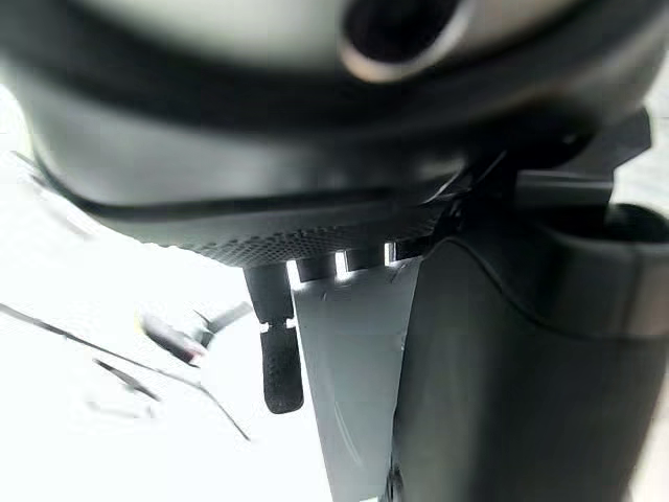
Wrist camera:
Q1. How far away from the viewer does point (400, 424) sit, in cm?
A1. 7.9 centimeters

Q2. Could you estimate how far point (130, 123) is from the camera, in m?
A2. 0.046 meters

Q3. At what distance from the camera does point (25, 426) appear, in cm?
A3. 13.6 centimeters

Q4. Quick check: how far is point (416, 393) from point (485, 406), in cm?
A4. 2.0 centimeters

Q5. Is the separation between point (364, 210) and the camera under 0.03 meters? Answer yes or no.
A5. no

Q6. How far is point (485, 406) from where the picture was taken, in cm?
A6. 5.2 centimeters

